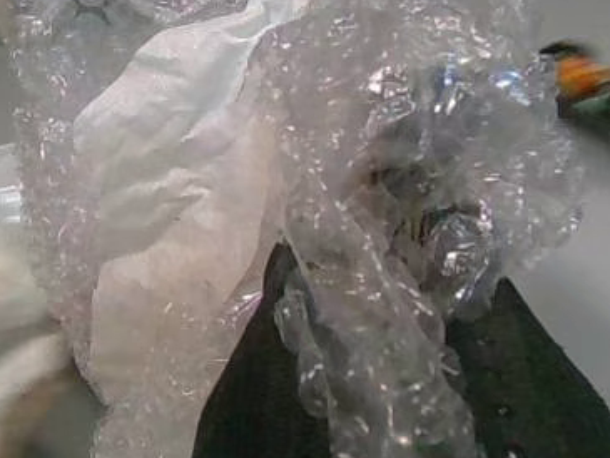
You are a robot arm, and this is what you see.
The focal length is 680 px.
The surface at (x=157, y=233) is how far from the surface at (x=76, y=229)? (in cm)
2.3cm
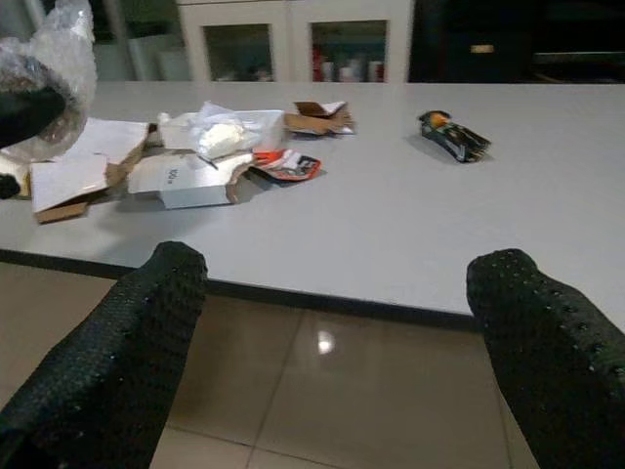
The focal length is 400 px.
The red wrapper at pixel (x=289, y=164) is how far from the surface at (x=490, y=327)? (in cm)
38.9cm
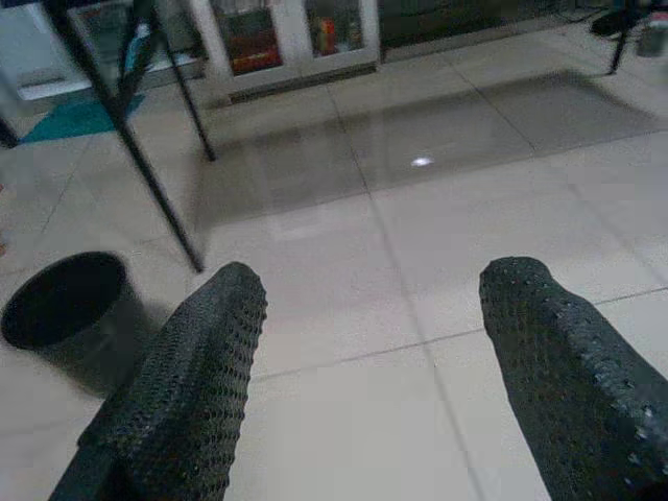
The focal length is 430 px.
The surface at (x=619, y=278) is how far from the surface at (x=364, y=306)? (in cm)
57.9cm
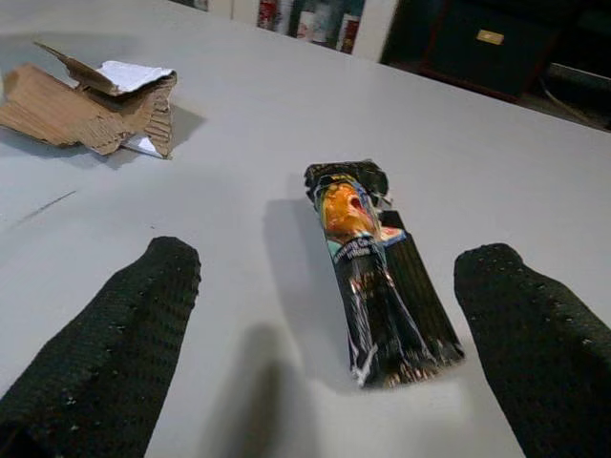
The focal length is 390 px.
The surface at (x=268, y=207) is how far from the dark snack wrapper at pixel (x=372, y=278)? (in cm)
8.4cm
